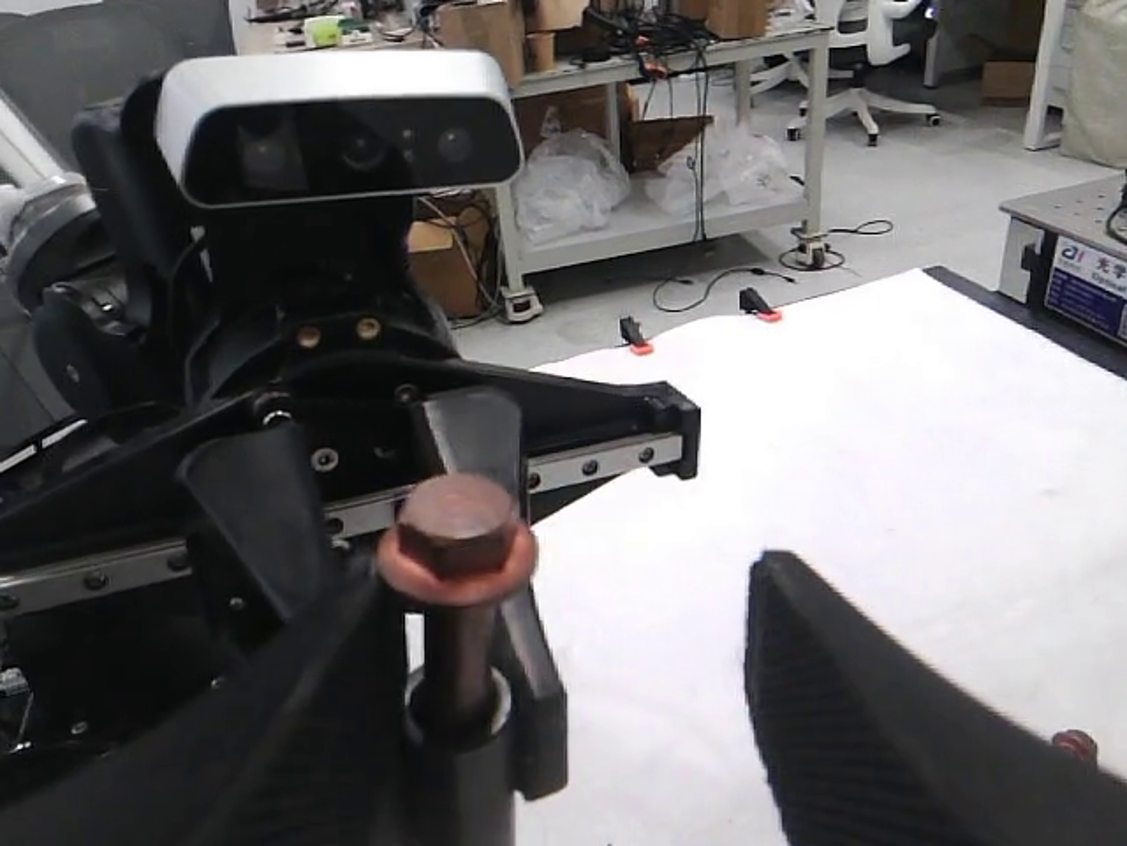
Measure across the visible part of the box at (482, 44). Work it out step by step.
Actual size ~ 18.9 cm
Opposite edges: (442, 44), (523, 44)
Size in the image = 523 - 442 = 81 px
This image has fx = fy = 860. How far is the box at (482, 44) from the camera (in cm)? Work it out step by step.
Distance from the camera = focal length * actual size / size in the image = 860 * 18.9 / 81 = 200.7 cm
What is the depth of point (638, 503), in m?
0.584
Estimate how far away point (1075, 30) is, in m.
2.989
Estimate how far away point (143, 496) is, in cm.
17.0
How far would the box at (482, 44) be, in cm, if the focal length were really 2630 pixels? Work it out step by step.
Distance from the camera = focal length * actual size / size in the image = 2630 * 18.9 / 81 = 613.7 cm
